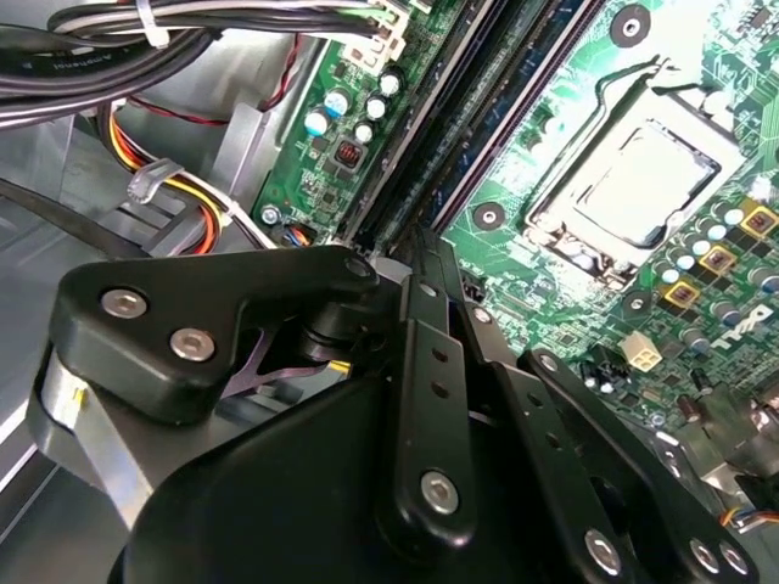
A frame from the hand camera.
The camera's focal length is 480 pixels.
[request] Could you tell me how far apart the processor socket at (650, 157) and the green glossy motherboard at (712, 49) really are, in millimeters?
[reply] 36
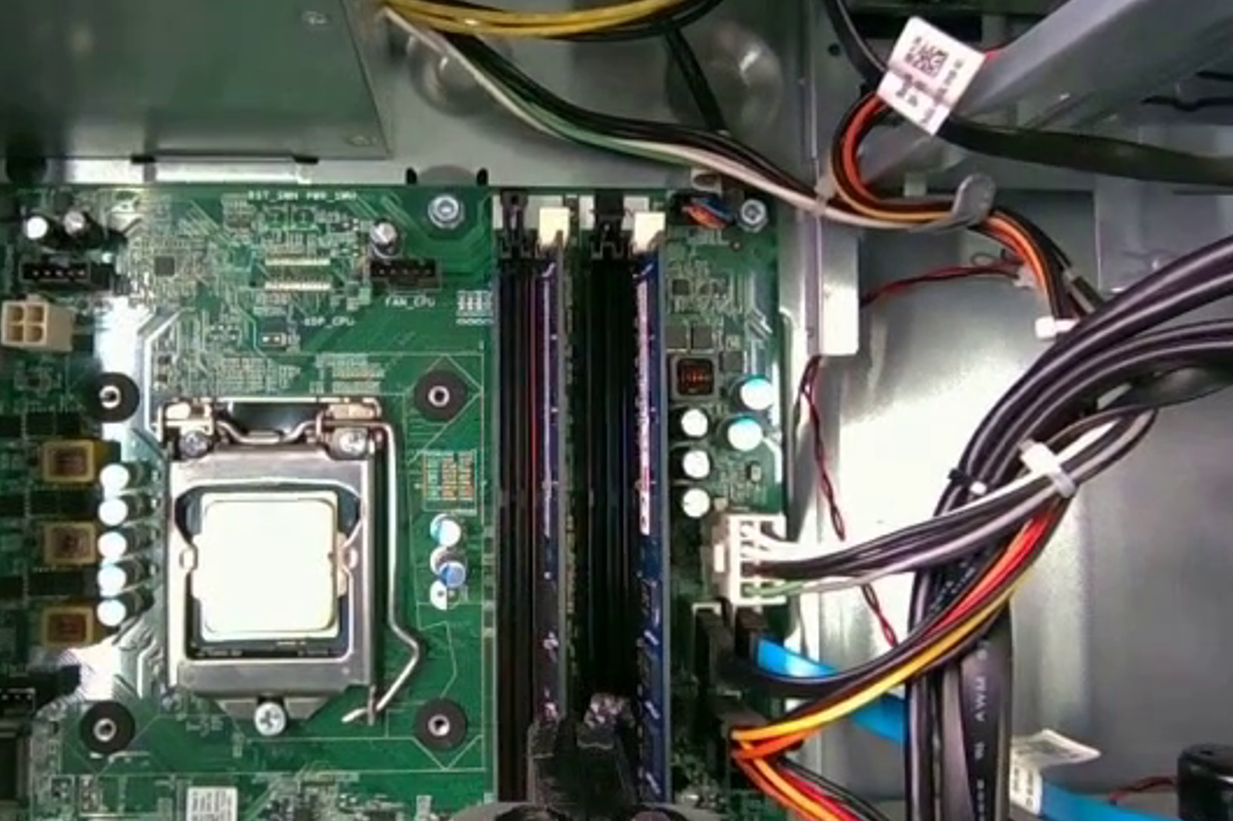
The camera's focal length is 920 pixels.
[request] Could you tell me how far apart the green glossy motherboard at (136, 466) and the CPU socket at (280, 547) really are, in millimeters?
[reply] 38
